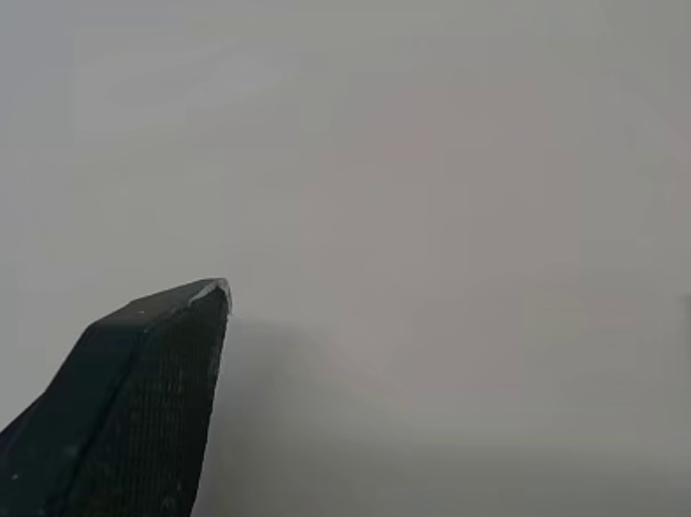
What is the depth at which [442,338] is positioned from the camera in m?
0.107

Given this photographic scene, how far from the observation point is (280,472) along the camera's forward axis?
0.318 feet

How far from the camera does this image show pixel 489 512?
89 mm

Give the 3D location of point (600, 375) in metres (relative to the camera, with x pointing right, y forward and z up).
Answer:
(0.037, 0.098, -0.017)

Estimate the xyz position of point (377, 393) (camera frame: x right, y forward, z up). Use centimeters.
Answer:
(0.5, 10.3, -2.0)

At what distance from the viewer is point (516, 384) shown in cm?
10.0

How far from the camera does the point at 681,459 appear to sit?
88 mm

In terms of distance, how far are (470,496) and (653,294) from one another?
0.044m

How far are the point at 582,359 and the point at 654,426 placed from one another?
0.046 feet

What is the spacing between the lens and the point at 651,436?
0.297 ft

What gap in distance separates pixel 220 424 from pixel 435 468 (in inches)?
1.26

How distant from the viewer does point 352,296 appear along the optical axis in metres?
0.115

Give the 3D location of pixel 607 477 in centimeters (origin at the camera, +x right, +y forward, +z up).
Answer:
(3.4, 8.8, -2.9)

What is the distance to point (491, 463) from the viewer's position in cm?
9.3

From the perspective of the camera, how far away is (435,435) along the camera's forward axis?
0.318 ft
